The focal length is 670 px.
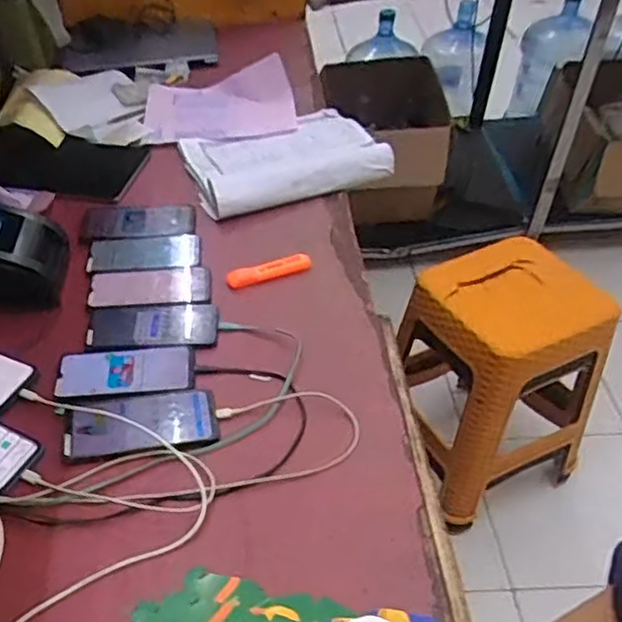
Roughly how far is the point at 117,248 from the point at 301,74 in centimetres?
73.6

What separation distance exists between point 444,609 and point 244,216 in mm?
658

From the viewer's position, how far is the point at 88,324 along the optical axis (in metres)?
0.847

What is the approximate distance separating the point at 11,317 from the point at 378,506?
534mm

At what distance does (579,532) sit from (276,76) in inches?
60.79

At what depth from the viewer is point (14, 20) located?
53.10 inches

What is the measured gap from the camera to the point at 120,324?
0.844m

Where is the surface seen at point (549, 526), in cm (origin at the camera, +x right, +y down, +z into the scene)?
(69.8, 64.3, 201.1)

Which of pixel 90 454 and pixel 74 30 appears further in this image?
pixel 74 30

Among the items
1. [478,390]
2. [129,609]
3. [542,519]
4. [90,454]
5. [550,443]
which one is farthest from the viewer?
[542,519]

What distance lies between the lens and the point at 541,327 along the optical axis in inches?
59.52

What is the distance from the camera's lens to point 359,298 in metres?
0.923

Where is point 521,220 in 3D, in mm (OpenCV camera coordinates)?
(700, -291, 2454)

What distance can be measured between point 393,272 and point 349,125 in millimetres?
1089

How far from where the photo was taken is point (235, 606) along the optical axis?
1.858 ft

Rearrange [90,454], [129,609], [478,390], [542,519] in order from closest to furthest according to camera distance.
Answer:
1. [129,609]
2. [90,454]
3. [478,390]
4. [542,519]

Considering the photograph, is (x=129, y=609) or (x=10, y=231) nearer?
(x=129, y=609)

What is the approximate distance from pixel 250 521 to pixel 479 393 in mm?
831

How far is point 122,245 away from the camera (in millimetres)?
979

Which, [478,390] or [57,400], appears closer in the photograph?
[57,400]

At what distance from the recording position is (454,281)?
1.428 meters

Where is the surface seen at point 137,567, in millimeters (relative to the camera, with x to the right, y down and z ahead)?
(-164, 243, 592)

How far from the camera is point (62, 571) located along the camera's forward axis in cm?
59.2
